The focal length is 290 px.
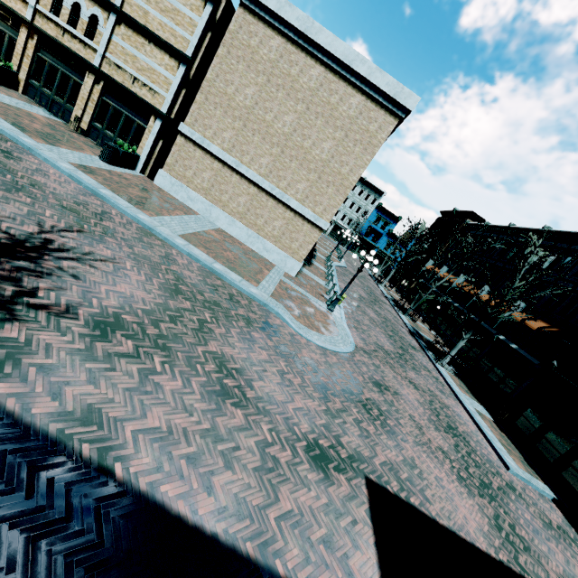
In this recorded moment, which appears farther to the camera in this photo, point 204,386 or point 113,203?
point 113,203

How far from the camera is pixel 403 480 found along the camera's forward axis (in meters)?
6.89

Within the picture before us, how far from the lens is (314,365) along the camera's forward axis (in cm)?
921

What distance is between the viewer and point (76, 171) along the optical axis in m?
10.9

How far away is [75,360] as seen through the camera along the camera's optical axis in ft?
15.2

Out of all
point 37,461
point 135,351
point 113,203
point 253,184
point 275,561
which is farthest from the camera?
point 253,184

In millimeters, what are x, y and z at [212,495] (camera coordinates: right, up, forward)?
(-1087, -2940, 4117)

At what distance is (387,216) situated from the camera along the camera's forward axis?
59.2 m

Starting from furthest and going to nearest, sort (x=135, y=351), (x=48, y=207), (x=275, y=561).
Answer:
1. (x=48, y=207)
2. (x=135, y=351)
3. (x=275, y=561)

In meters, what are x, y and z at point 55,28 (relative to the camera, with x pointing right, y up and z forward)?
(-11.74, 13.11, 14.54)

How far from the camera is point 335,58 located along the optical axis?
1345cm

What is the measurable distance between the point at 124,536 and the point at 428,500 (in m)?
6.66

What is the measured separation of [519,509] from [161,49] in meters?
23.7

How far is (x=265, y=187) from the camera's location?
15320mm

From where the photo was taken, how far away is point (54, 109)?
15.8 meters

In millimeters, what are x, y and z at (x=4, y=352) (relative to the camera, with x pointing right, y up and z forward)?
(-4035, -904, 4105)

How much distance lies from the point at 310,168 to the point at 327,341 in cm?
904

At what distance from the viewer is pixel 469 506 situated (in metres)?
7.60

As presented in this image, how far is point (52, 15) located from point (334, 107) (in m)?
14.7

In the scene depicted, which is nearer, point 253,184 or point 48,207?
point 48,207

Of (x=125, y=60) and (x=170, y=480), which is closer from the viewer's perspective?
(x=170, y=480)

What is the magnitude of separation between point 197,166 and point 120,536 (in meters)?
15.8

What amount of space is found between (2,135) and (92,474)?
12696mm
